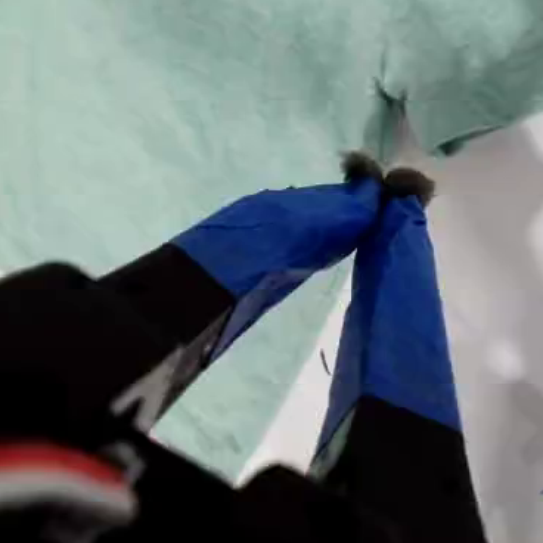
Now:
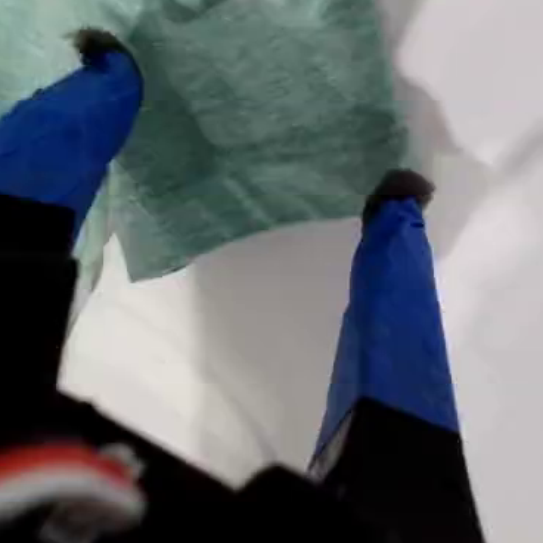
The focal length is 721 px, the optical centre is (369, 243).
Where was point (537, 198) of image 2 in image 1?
out of view
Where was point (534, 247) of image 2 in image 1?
out of view
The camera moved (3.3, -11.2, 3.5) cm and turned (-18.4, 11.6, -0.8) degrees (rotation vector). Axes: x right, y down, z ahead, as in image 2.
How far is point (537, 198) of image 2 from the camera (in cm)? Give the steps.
In image 1: out of view, so can't triangulate
Estimated depth ≈ 18.2 cm
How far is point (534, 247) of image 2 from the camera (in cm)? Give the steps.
In image 1: out of view, so can't triangulate
Estimated depth ≈ 18.8 cm
